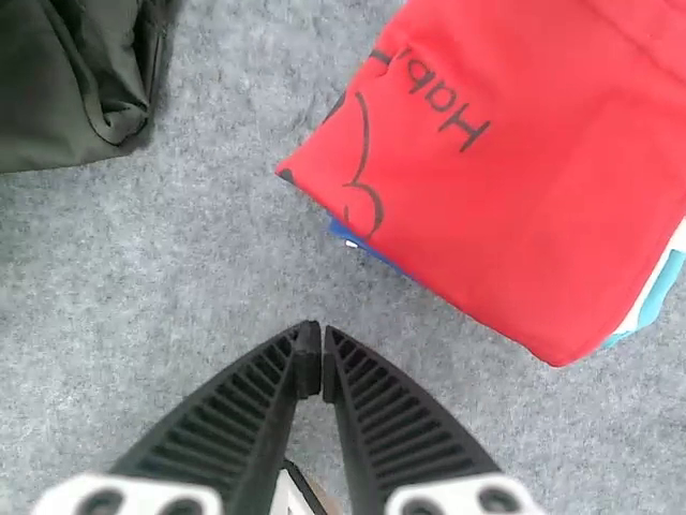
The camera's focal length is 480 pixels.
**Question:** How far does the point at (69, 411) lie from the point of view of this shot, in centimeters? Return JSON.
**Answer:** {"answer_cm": 25.2}

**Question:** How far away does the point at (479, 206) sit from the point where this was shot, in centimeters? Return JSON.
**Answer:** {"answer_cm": 19.7}

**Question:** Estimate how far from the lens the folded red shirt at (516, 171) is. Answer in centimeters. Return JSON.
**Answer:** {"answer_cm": 20.0}

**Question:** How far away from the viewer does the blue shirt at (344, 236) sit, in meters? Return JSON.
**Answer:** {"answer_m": 0.223}

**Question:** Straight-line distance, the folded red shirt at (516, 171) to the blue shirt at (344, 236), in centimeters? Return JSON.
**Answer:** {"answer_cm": 7.9}

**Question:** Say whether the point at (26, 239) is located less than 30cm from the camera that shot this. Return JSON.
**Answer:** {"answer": true}

